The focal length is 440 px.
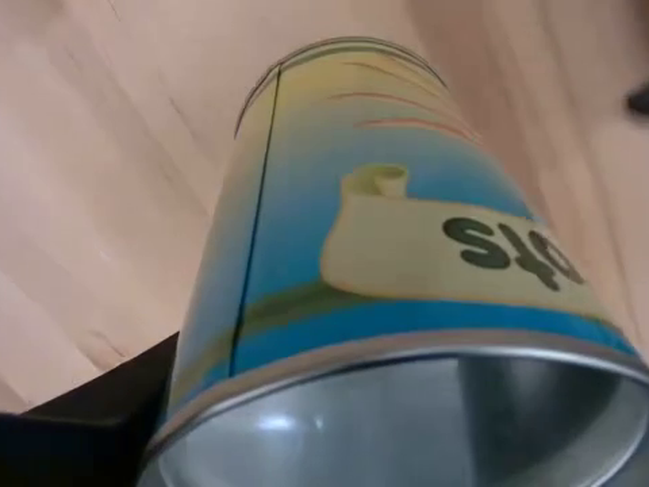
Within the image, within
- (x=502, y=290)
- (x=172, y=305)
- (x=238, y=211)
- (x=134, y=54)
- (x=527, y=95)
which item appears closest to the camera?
(x=502, y=290)

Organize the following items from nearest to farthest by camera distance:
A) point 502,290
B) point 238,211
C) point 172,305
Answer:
1. point 502,290
2. point 238,211
3. point 172,305

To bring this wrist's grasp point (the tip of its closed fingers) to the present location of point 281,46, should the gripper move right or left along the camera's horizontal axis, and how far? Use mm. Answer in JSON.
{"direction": "left", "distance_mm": 28}

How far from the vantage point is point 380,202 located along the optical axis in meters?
0.07

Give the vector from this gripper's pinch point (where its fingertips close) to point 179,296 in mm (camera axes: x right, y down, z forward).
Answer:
(-79, 6, 96)

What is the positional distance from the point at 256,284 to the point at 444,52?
151mm

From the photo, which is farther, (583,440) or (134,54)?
(134,54)

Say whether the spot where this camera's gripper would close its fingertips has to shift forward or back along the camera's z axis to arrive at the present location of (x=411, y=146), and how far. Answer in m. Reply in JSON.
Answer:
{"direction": "back", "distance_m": 0.019}

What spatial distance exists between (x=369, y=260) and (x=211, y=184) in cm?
13.8

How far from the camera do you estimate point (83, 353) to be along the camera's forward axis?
0.21 meters

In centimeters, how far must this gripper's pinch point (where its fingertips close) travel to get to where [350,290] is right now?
5.3

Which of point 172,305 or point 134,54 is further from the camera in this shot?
point 172,305

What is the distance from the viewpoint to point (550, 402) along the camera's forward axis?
0.263 feet

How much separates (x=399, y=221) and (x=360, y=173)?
17mm

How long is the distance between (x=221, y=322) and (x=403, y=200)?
0.116 ft

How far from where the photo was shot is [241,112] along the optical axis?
17.2 centimetres

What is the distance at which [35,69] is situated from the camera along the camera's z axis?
164 millimetres

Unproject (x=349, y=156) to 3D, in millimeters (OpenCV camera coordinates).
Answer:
(5, -17, 87)

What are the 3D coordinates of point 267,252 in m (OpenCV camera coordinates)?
(-0.009, 0.001, 0.069)

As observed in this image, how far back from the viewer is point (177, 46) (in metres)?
0.17

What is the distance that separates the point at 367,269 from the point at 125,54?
5.96 inches

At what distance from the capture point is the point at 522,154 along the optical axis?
19.6 cm

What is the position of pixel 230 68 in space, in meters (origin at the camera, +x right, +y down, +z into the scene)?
(-0.036, -0.068, 0.170)

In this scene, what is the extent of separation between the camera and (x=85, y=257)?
19.3 cm

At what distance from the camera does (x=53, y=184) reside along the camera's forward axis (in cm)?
18.0

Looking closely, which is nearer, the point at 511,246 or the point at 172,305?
the point at 511,246
